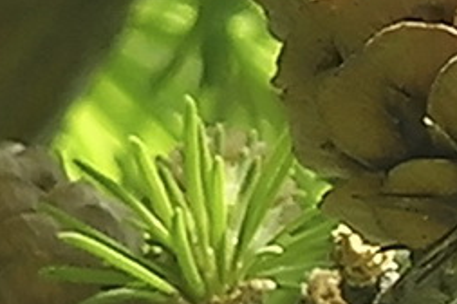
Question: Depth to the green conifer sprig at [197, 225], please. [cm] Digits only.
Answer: 22.1

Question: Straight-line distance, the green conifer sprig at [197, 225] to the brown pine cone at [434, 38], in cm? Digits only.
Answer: 2.5

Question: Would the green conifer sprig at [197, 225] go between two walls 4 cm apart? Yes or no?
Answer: yes

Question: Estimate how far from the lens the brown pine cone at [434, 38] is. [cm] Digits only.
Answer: 20.8

